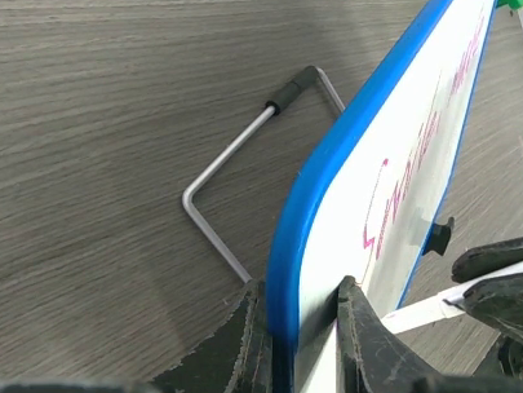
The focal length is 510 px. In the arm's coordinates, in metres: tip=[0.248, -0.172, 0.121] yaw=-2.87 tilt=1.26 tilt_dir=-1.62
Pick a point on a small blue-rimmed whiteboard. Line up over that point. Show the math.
Small blue-rimmed whiteboard: pixel (371, 186)
Spot straight below the gripper: (127, 317)
Gap right in the image ~ 0.004 m
Gap up in the image ~ 0.028 m
Image right, in the arm's axes = (cos(yaw), sin(yaw)) = (cos(-2.87), sin(-2.87)) = (-0.963, -0.268)
Image up, in the arm's axes = (-sin(yaw), cos(yaw)) = (0.268, -0.963)
Move = gap right * image right + gap up * image up = 0.004 * (-0.963, -0.268) + 0.028 * (0.268, -0.963) = (0.004, -0.028) m
Target = tip + move = (0.248, -0.172) + (0.004, -0.028) = (0.252, -0.200) m
Distance to move = sqrt(0.004**2 + (-0.028)**2) = 0.028 m
Lined up before the move (within 0.02 m)? 0.028 >= 0.02, so no
